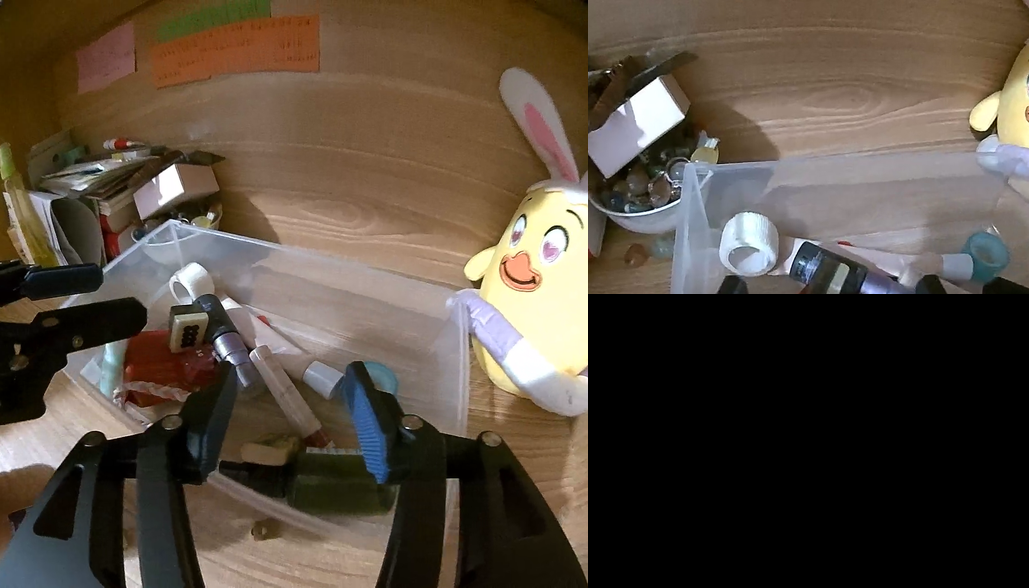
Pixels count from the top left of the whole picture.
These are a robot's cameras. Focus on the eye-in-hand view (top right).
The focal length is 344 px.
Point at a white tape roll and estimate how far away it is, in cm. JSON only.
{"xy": [749, 246], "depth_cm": 20.8}
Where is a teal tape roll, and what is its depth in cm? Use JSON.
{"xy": [987, 254], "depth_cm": 24.3}
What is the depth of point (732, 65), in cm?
26.1
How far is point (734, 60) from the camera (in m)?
0.26
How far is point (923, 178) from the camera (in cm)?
24.5
